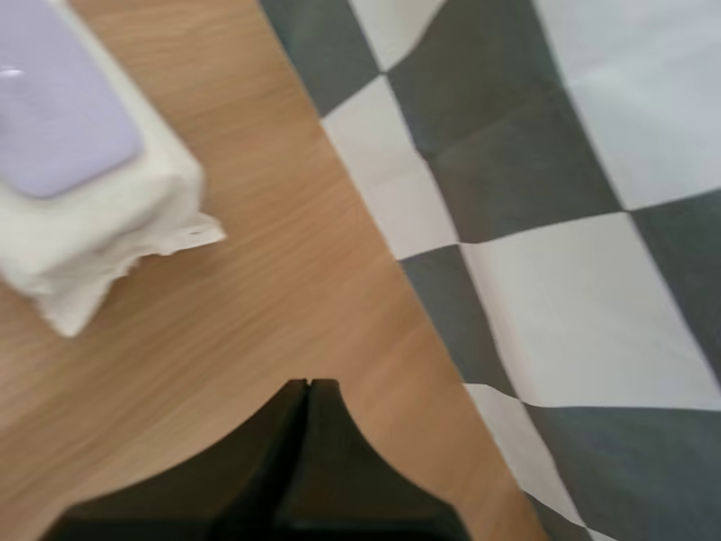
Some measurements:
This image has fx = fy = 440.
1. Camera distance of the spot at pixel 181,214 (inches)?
11.2 in
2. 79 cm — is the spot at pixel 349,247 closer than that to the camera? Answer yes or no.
yes
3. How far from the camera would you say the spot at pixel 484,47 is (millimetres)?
265 mm
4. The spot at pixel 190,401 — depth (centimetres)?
31.9 cm
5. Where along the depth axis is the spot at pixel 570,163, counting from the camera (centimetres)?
25.6 cm
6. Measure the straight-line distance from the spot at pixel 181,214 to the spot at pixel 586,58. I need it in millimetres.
252 mm
